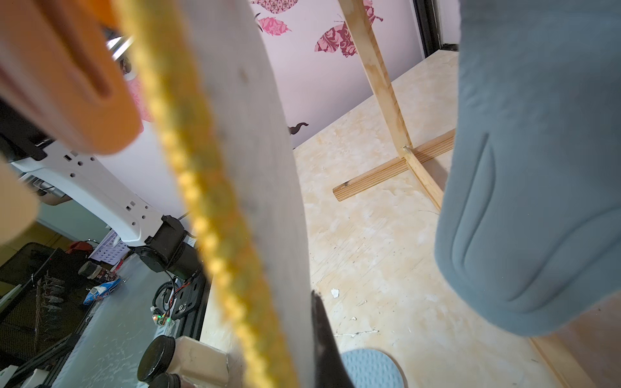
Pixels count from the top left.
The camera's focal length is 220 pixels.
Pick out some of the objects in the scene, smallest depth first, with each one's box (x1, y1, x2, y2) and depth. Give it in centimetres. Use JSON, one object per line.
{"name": "light blue round coaster", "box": [341, 349, 404, 388], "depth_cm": 22.4}
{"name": "jar with black lid", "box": [137, 335, 228, 387], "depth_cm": 27.1}
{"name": "wooden stand", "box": [333, 0, 595, 388], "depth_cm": 39.0}

